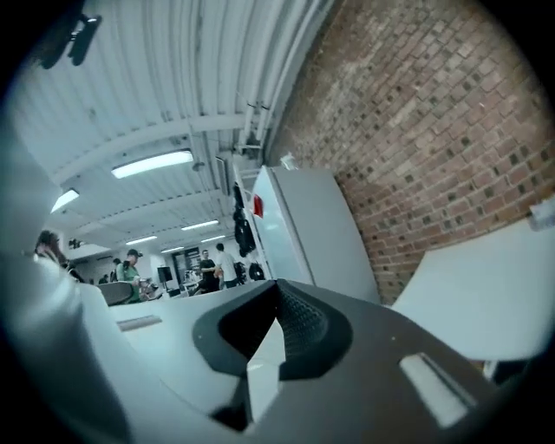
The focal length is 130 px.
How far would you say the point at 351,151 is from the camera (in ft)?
2.65

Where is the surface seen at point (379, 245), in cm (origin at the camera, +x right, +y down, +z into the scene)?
(73.6, 20.5, 76.4)

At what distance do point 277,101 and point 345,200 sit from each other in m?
1.31

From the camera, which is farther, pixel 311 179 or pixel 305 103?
pixel 305 103

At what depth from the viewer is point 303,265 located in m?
0.61

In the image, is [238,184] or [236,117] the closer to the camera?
[238,184]

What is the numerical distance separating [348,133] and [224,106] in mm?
1643

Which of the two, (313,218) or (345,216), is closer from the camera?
(313,218)

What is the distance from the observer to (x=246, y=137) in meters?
1.61

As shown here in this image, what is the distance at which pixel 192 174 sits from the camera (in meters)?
2.44

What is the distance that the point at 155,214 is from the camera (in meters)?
2.92

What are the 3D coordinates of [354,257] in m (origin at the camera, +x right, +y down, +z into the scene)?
(0.514, 0.267, 0.748)

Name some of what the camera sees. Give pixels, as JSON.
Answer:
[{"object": "ceiling lights", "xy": [152, 164]}]

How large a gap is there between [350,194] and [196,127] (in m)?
1.98

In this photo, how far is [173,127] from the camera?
1.25 m

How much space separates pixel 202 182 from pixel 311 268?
308.8 cm

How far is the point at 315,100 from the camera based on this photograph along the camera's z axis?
0.92 m

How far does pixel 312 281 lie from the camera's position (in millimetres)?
598
